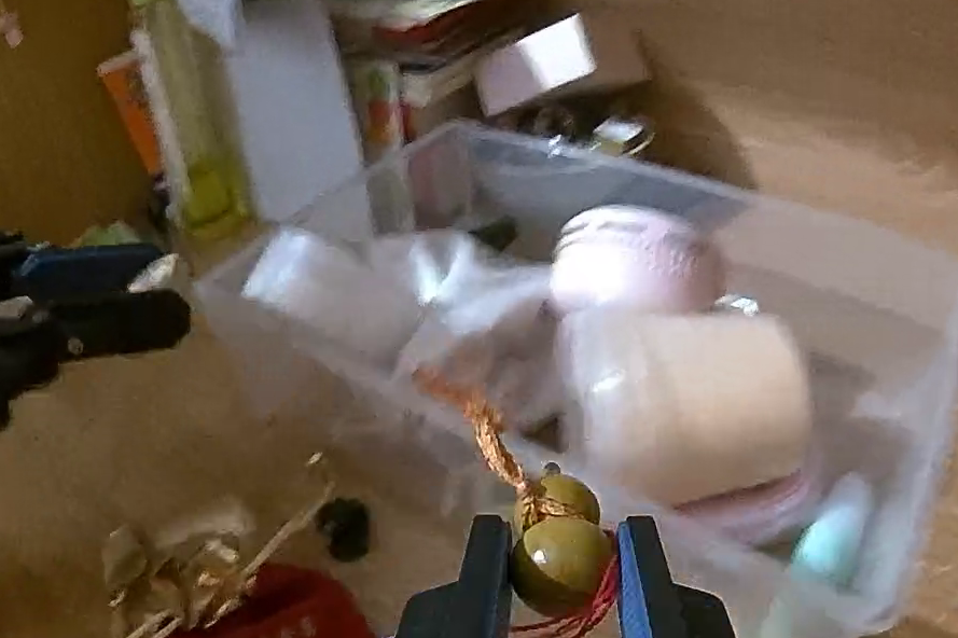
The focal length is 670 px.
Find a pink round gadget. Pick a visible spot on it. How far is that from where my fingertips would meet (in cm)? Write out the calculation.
Where the fingertips would meet: at (562, 557), depth ≈ 12.9 cm
Pink round gadget: at (618, 259), depth ≈ 21.3 cm
Forward = object depth - fingertip depth = 21.3 - 12.9 = 8.4 cm
Right of the fingertips ≈ 1.9 cm
Down from the fingertips ≈ -7.4 cm
Distance = √(forward² + right² + down²) = √(8.4² + 1.9² + (-7.4)²) = 11.4 cm
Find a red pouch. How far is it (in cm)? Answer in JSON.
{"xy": [300, 624], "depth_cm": 19.5}
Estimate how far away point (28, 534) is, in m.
0.234
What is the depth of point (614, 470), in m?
0.170
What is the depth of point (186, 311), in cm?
17.7
